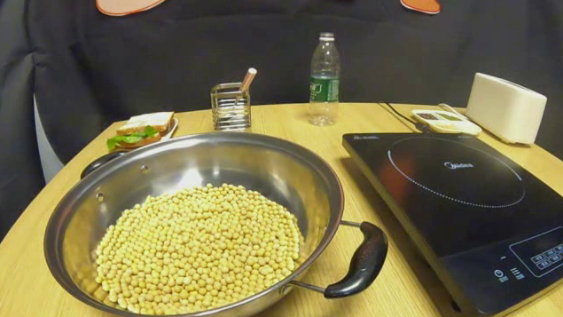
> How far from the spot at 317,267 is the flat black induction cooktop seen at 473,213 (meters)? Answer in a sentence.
The segment joining the flat black induction cooktop seen at 473,213 and the spot at 317,267 has a length of 0.176 meters.
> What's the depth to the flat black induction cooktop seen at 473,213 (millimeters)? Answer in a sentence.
From the viewpoint of this photo, the flat black induction cooktop seen at 473,213 is 242 millimeters away.
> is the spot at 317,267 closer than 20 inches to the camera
Yes
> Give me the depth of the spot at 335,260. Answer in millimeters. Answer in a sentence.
Looking through the camera, the spot at 335,260 is about 258 millimeters away.
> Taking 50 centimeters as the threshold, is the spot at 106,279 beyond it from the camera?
No
